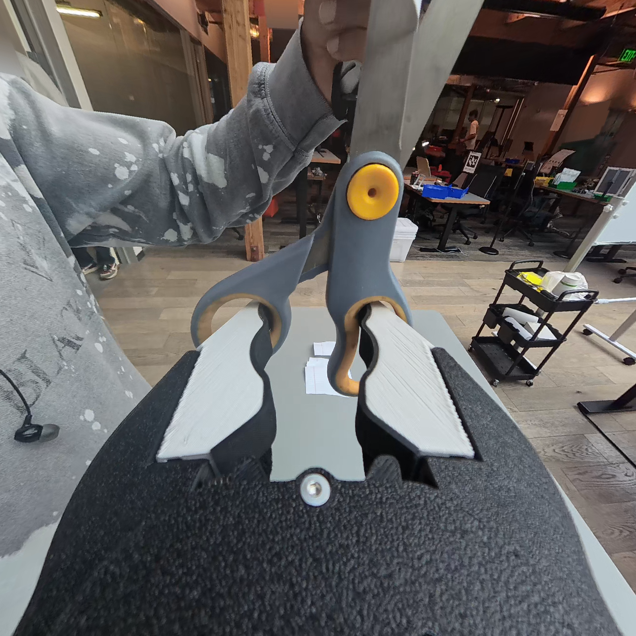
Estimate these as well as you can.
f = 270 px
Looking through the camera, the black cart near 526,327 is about 67 inches away.
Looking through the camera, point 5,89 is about 9 inches away.
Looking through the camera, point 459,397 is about 3 inches away.
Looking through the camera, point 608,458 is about 57 inches away.
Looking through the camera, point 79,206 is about 11 inches away.
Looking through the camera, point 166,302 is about 92 inches away.
